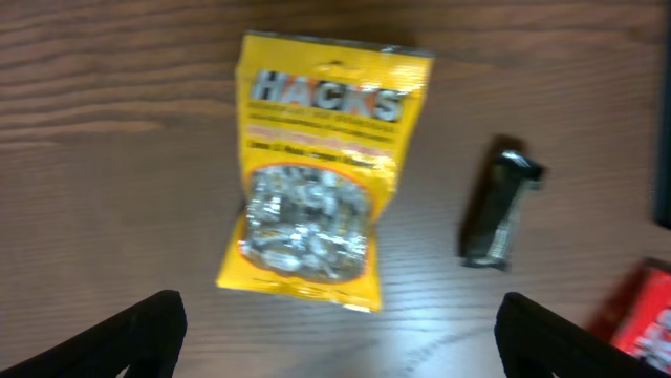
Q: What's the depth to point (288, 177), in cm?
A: Roughly 20.1 centimeters
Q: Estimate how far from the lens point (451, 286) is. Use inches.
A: Roughly 9.7 inches
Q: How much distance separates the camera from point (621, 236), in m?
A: Roughly 0.236 meters
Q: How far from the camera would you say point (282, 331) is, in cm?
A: Roughly 25.8 centimeters
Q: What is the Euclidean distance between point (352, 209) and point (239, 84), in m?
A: Roughly 0.103 meters
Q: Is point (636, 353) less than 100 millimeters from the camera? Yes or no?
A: No
